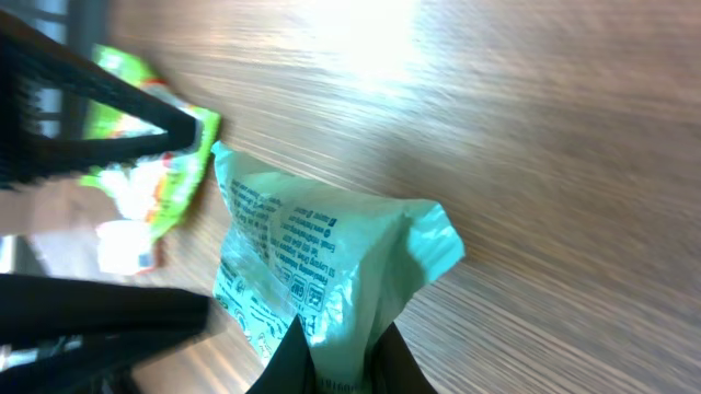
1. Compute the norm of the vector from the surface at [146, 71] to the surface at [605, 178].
Somewhere around 0.354 m.
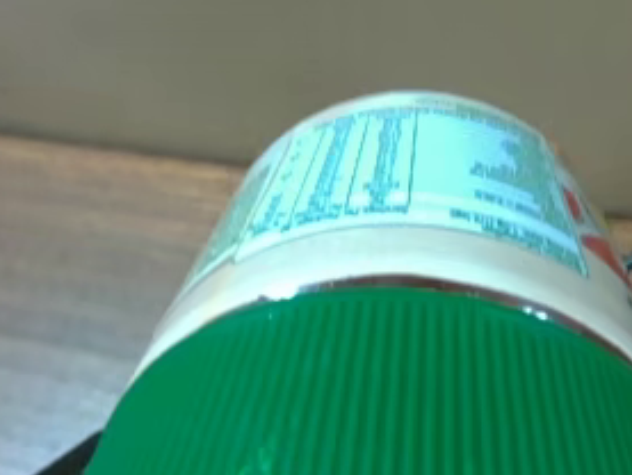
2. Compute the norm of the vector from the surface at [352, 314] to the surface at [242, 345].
Somewhere around 0.011 m.
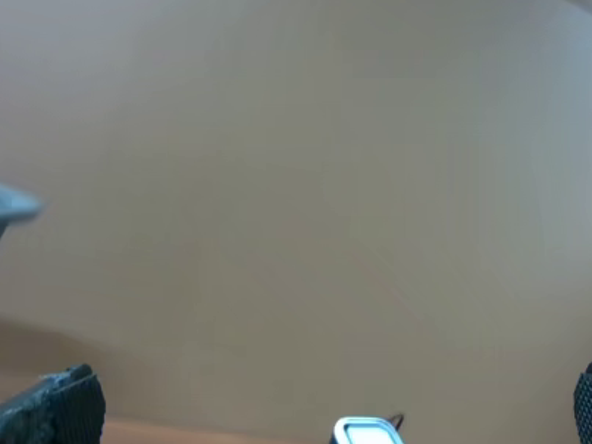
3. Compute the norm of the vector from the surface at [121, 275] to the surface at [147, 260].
Somewhere around 0.035 m.
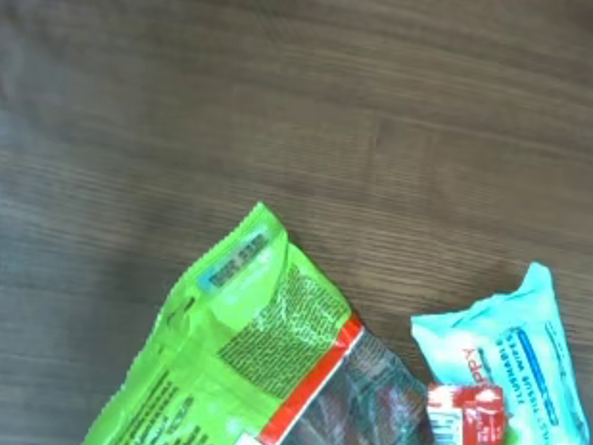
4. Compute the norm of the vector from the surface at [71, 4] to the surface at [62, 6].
Somewhere around 0.005 m.
